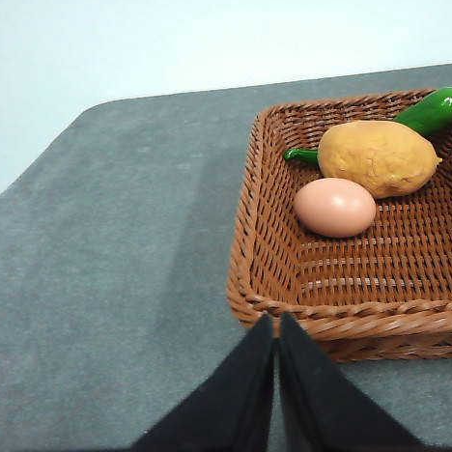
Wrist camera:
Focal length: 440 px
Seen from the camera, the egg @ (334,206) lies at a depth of 30.5 centimeters.
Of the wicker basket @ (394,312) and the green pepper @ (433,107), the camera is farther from the green pepper.
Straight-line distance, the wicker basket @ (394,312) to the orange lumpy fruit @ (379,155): 16.3 centimeters.
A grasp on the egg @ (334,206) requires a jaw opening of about 5.9 centimeters.
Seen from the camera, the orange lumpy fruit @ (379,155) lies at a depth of 32.8 centimeters.
